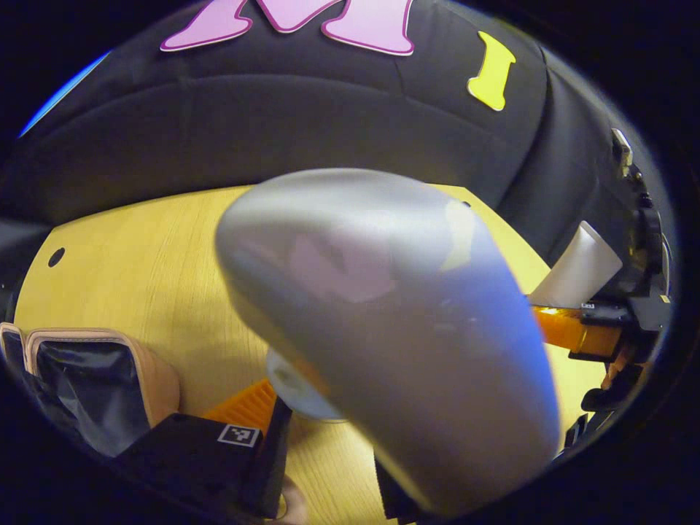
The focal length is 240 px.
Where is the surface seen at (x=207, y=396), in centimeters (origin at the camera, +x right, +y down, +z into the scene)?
(-12.9, 14.0, 15.3)

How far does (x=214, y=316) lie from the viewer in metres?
0.218

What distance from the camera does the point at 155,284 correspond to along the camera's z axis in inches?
8.78

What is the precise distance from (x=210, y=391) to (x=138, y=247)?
276 millimetres

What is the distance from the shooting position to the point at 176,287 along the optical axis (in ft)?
0.749

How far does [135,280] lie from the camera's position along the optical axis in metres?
0.217

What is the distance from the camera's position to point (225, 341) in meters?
0.201

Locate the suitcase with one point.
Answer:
(105, 379)

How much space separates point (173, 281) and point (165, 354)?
10.8 centimetres

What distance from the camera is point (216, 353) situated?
190 mm

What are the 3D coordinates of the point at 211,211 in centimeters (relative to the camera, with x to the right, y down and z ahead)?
(-23.6, -10.1, 34.7)

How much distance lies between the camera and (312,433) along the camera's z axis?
0.494 ft

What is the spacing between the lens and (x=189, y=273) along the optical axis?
24.7cm

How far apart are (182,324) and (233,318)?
62 millimetres
